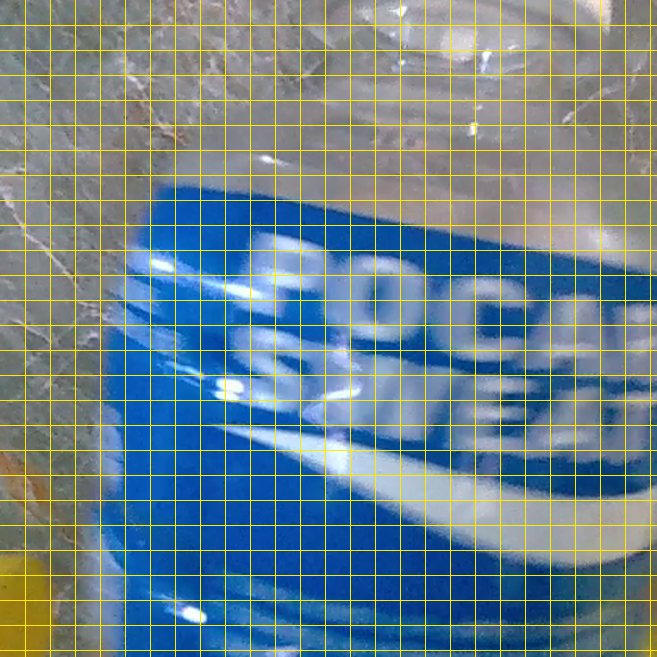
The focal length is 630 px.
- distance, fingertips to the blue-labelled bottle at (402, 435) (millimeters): 44
